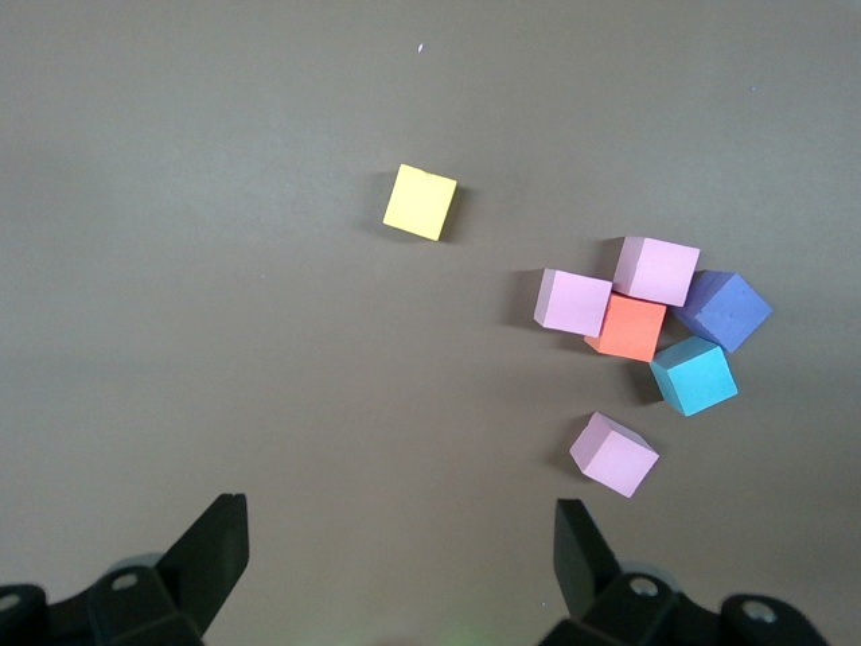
Input: Which is nearer the right edge of the frame, the pale pink block @ x=572, y=302 or the yellow block @ x=420, y=201?
Output: the pale pink block
Input: To approach the pale pink block @ x=572, y=302 from the side away from the yellow block @ x=420, y=201, do I come in from the left or right, in the camera view?
Output: right
